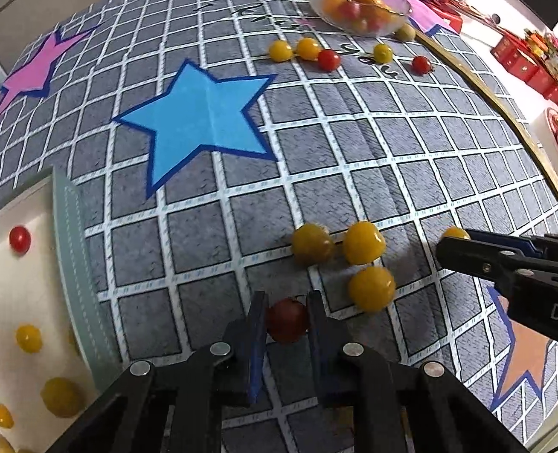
**Can you tell how far the point at (464, 83) is from the camera?
1) 42.9 centimeters 2) 22.7 centimeters 3) 6.3 centimeters 4) 12.0 centimeters**
2

**quick q: the point at (429, 110) under 10 centimeters from the cam?
1) Yes 2) No**
2

**Depth estimate for the point at (118, 142), please.
1) 34.2 centimeters 2) 16.1 centimeters 3) 23.5 centimeters**
2

**I want to know how far the point at (345, 341) is from the camera.
1) 4.5 centimeters 2) 7.9 centimeters**
2

**Camera-to-point at (78, 122) range?
1) 16.6 centimeters 2) 9.4 centimeters 3) 5.3 centimeters 4) 29.3 centimeters**
1

